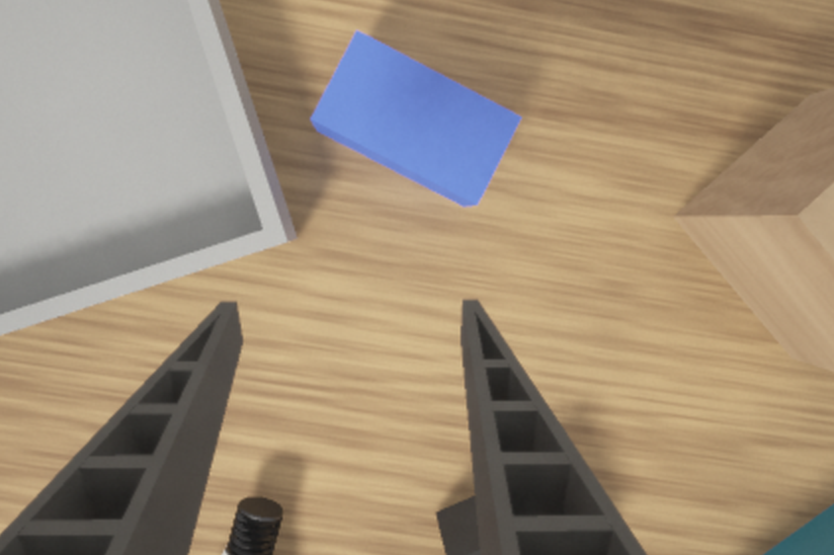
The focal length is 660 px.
[request] Please say if the block at (414, 121) is on the left or right of the tool.
[reply] Right.
[request] Please say if the point at (279, 297) is on the left or right of the tool.
[reply] Left.
[request] How far should the end effector advance along its axis to be level with the block at (414, 121)? I need it in centimeters.
[reply] About 7.8 centimeters.
[request] Estimate the camera's range to the point at (279, 297). I need it in centimeters.
[reply] About 20.4 centimeters.
